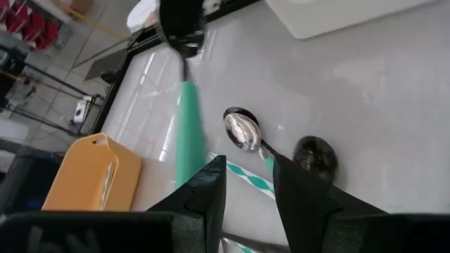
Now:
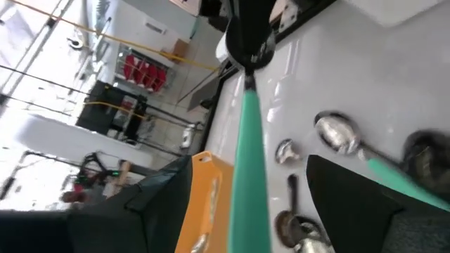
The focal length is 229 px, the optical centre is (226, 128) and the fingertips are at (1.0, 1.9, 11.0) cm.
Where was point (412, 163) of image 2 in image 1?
[299, 163]
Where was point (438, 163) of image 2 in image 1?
[317, 165]
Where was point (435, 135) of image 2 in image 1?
[317, 141]
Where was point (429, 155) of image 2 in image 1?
[311, 158]
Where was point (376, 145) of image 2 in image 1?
[273, 144]
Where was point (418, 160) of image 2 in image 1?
[303, 161]
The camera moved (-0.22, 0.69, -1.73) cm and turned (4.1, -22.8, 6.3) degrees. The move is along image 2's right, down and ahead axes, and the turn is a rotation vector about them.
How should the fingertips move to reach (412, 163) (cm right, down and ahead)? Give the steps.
Match in image 1: (299, 163)
Lens distortion: small, but there's too little parallax to triangulate reliably
Depth ≈ 19.8 cm
Right of the camera ≈ 16.3 cm
Down from the camera ≈ 3.1 cm
Offset = (right, down, depth) - fingertips = (16.3, 3.1, 19.8) - (1.0, 1.9, 11.0) = (15.3, 1.2, 8.8) cm
Is that point where the fingertips would close? no
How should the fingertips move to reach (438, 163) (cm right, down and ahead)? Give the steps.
Match in image 1: (317, 165)
Lens distortion: small, but there's too little parallax to triangulate reliably
Depth ≈ 18.1 cm
Right of the camera ≈ 17.0 cm
Down from the camera ≈ 2.8 cm
Offset = (right, down, depth) - fingertips = (17.0, 2.8, 18.1) - (1.0, 1.9, 11.0) = (16.0, 0.9, 7.1) cm
Is that point where the fingertips would close? no
